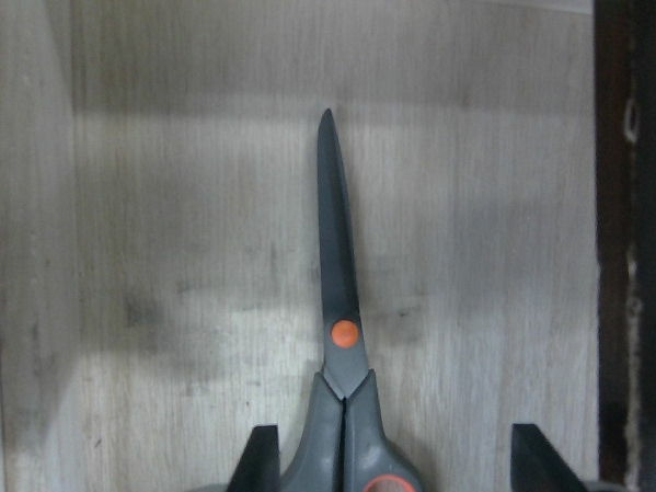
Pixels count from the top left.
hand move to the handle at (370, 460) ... Left 6 mm, then down 19 mm, then forward 28 mm.
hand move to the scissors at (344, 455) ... Left 16 mm, then down 17 mm, then forward 29 mm.
